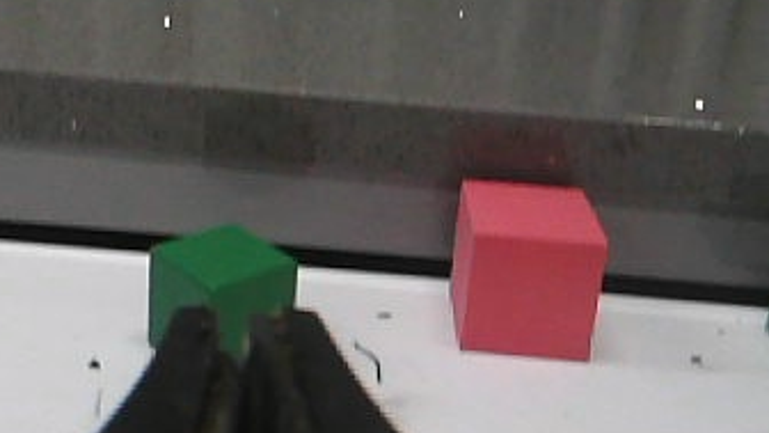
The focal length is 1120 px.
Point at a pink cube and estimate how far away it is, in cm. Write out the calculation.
Pixel: (527, 241)
Edges: (521, 354), (535, 185)
Size in the image = sqrt((535 - 521)**2 + (354 - 185)**2) = 170 px
Physical size ~ 8.3 cm
Depth = focal length * physical size / size in the image = 1120 * 8.3 / 170 = 54.7 cm
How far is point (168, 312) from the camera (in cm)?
49.6
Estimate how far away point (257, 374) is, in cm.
11.3
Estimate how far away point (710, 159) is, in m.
0.56
